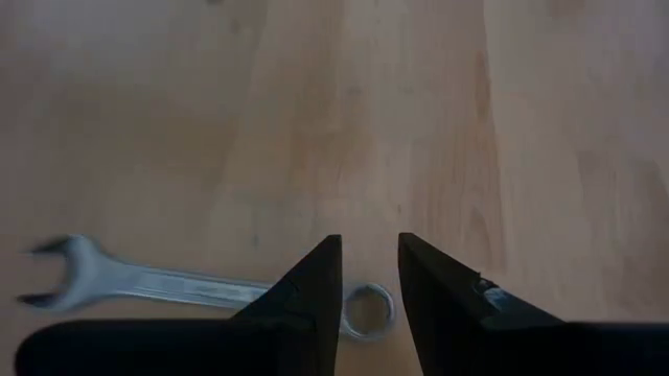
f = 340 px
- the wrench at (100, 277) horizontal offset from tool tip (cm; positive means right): -10.5
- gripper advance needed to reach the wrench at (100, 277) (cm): 1.7
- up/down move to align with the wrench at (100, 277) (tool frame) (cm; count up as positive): -2.3
